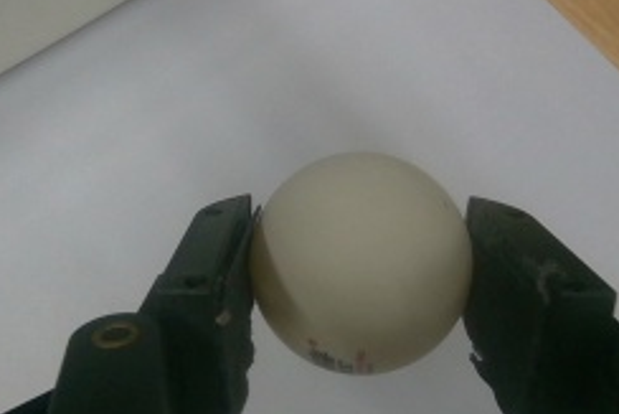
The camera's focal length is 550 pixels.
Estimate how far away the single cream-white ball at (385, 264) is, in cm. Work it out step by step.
Actual size ≈ 3.7 cm
Endpoints: (252, 264), (470, 264)
Size in the image = 470 - 252 = 218 px
Depth = focal length * actual size / size in the image = 550 * 3.7 / 218 = 9.3 cm
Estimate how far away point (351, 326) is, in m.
0.09
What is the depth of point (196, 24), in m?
0.28
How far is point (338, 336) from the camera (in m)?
0.09
